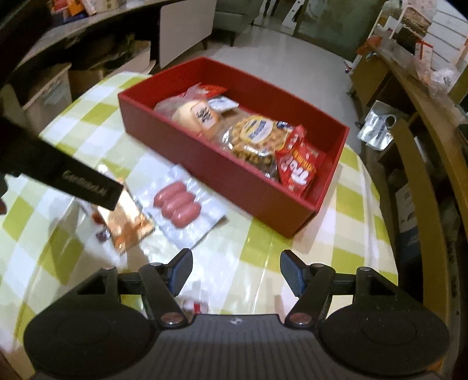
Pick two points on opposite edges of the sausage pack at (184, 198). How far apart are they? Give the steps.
True size ≈ 6.6 cm
Opposite edges: (158, 225), (199, 184)
Size in pixels = √((199 − 158)² + (225 − 184)²) = 58 px
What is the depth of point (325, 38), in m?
1.617
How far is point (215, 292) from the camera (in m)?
0.202
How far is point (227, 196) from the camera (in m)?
0.250
